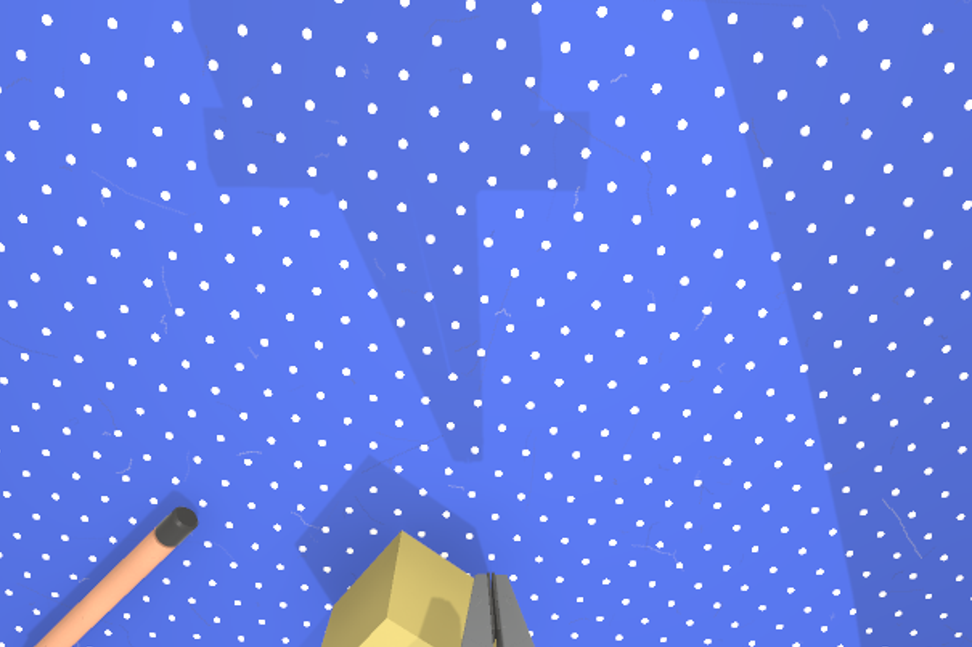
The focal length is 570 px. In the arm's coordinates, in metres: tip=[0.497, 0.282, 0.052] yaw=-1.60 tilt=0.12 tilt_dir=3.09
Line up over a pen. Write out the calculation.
Pen: pixel (106, 593)
Going straight down, the gripper lands at: (485, 516)
Gap right in the picture ≈ -0.136 m
Gap up in the picture ≈ -0.027 m
Picture right, in the arm's axes = (cos(yaw), sin(yaw)) = (cos(-1.60), sin(-1.60)) = (-0.029, -1.000)
Picture up, in the arm's axes = (-sin(yaw), cos(yaw)) = (1.000, -0.029)
Move = gap right · picture right + gap up · picture up = -0.136 · (-0.029, -1.000) + (-0.027) · (1.000, -0.029) = (-0.023, 0.137) m
Target = tip + move = (0.497, 0.282) + (-0.023, 0.137) = (0.474, 0.419) m
Length of the move = √((-0.023)² + 0.137²) = 0.139 m
Lined up before the move (within 0.02 m)? 0.139 ≥ 0.02, so no
